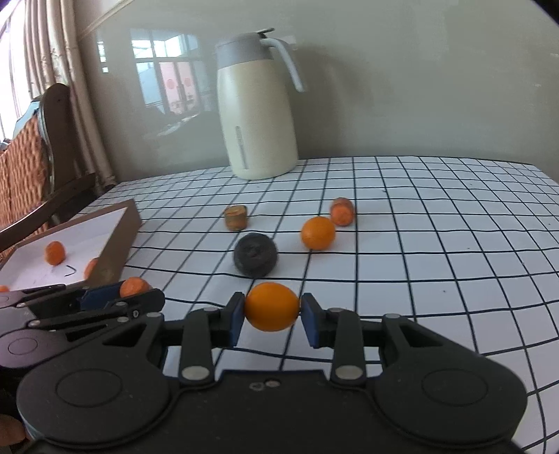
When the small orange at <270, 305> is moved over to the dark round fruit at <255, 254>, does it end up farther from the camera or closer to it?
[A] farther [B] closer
[A]
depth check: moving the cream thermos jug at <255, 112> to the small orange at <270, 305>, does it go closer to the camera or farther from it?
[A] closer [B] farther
[A]
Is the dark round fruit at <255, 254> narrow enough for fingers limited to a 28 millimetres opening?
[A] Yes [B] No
[B]
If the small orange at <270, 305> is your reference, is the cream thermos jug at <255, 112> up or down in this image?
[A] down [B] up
[B]
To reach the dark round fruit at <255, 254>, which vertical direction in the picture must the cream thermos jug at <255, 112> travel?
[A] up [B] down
[B]
